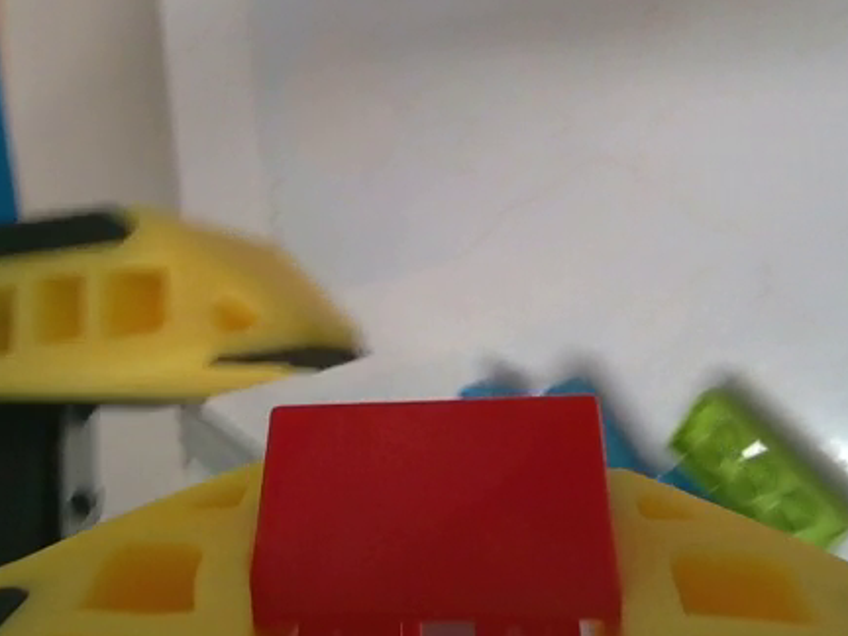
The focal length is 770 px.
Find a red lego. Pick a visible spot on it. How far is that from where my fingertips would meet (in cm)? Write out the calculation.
Where the fingertips would meet: pixel (445, 507), depth: about 9.4 cm
Red lego: pixel (409, 515), depth: about 7.0 cm
Ahead = object depth - fingertip depth = 7.0 - 9.4 = -2.4 cm
Right of the fingertips: about -0.4 cm
Down from the fingertips: about -0.8 cm
Straight-line distance = sqrt(ahead^2 + right^2 + down^2) = sqrt((-2.4)^2 + (-0.4)^2 + (-0.8)^2) = 2.6 cm
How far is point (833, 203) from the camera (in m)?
0.248
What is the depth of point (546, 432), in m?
0.075
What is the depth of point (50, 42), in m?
0.716
